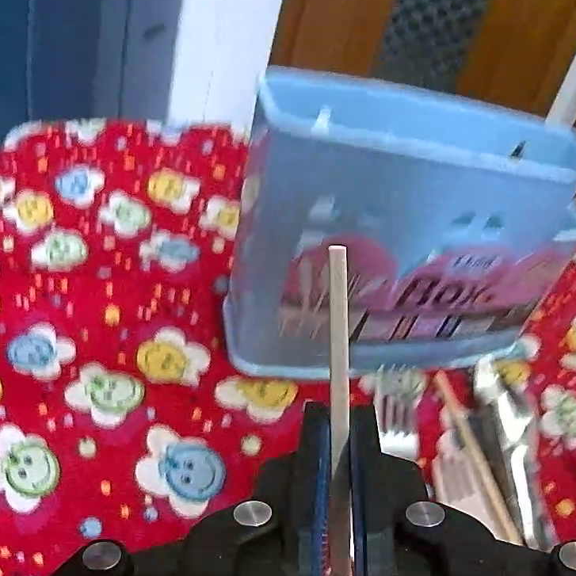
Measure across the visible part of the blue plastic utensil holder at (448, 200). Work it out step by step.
True size ~ 14.8 cm
Edges: (393, 364), (436, 93)
Apparent size = sqrt((436 - 393)**2 + (364 - 93)**2) = 274 px
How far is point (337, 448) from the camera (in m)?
0.113
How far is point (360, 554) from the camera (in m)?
0.076
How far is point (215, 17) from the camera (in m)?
1.247
